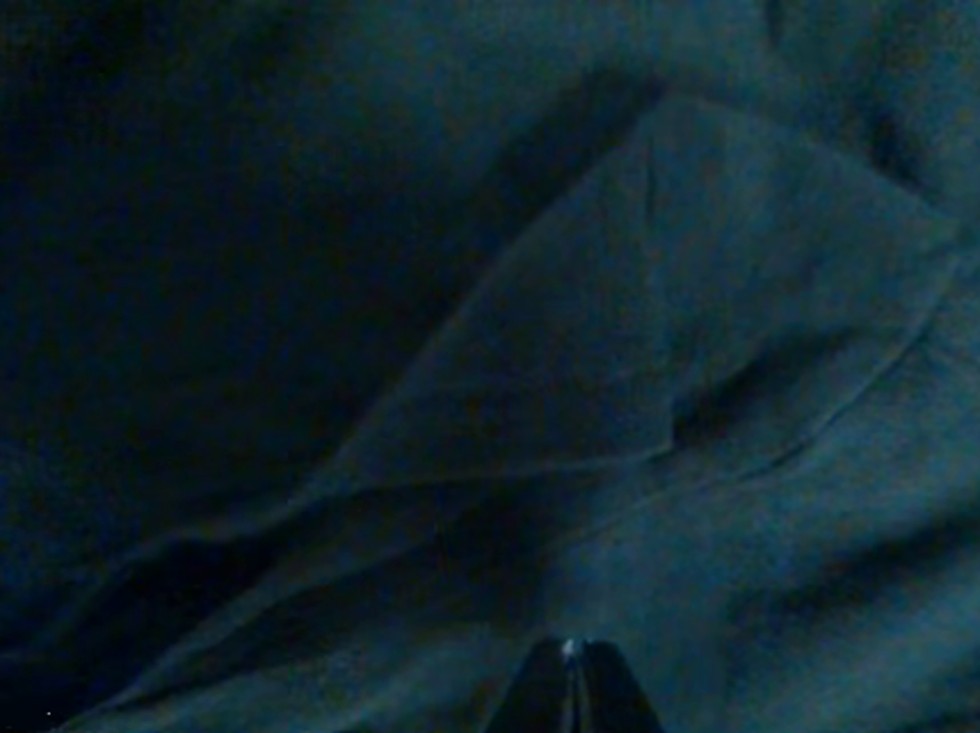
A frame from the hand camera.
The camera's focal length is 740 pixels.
[request] In your own frame, how far and which ways do you need to move to touch the garment located at <446, 332>? I need it in centimeters. Round it. Leave out the unit. Count right and down and forward as positive.
[reply] -2, -3, +6
